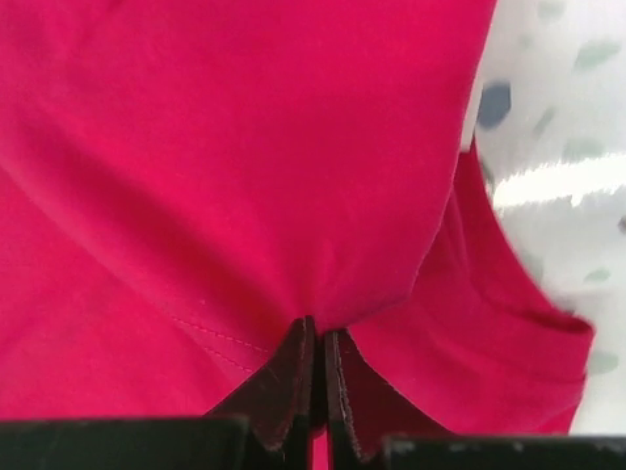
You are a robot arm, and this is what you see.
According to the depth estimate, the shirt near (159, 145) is 20 centimetres from the camera.
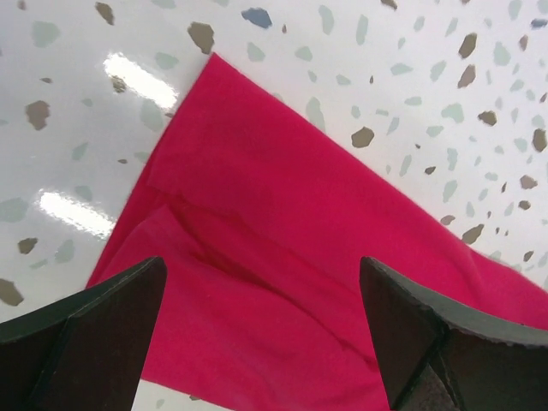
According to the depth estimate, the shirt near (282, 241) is 25 centimetres from the camera.
